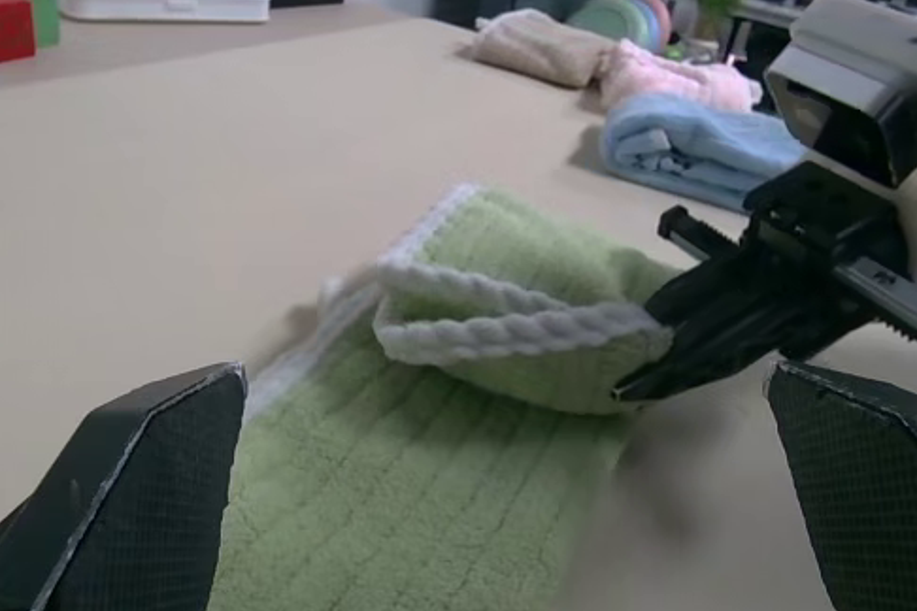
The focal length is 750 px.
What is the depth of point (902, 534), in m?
0.07
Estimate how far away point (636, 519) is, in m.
0.22
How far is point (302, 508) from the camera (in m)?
0.20
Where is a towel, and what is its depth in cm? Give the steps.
Position in the image: (666, 142)
Edge pixels: (688, 197), (713, 110)
Size in pixels = sqrt((713 - 688)^2 + (197 - 110)^2) = 91 px
Physical size ≈ 6.2 cm
Depth = focal length * physical size / size in pixels = 750 * 6.2 / 91 = 51.1 cm
